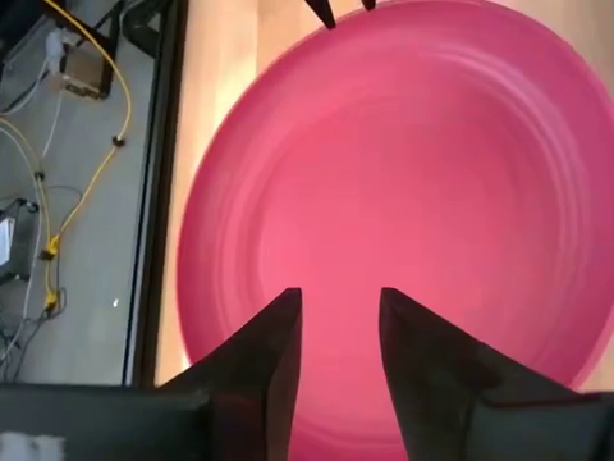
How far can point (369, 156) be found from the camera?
25.4cm

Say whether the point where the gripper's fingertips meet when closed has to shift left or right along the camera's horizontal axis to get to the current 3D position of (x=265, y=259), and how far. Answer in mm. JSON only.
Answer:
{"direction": "left", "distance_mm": 37}

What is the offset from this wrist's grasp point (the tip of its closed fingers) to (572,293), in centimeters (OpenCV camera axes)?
(9.5, 0.5, 5.2)

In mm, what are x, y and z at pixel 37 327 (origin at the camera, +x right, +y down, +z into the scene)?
(-1729, 620, 2605)

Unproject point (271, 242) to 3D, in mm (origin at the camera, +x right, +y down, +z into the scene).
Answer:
(-24, 8, 281)

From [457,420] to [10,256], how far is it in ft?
12.554

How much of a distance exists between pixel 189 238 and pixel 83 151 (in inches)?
121.40

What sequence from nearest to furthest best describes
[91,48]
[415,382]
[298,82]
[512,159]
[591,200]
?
[415,382]
[591,200]
[512,159]
[298,82]
[91,48]

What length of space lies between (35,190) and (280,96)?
3.631 m

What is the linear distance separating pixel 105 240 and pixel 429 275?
2.489 metres

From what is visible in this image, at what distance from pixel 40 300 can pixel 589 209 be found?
3176mm

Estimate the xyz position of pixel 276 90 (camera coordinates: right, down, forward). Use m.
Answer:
(-0.020, -0.094, 0.279)

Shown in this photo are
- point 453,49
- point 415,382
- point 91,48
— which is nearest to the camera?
point 415,382

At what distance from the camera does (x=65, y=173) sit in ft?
9.800

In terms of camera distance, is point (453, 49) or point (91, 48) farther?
point (91, 48)

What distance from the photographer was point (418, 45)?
9.10 inches

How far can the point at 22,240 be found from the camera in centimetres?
316.4

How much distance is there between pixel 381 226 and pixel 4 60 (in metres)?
5.917

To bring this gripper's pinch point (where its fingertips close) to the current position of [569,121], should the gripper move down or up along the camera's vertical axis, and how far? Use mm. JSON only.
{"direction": "up", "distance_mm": 66}

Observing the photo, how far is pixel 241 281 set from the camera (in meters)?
0.281

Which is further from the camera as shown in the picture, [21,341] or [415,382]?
[21,341]

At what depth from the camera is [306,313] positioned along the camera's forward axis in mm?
249

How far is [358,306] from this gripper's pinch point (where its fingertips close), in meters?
0.124

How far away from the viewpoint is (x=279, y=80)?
27.5cm

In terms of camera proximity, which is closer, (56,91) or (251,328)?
(251,328)

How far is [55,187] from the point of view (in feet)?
9.938

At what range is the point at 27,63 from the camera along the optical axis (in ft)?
13.906
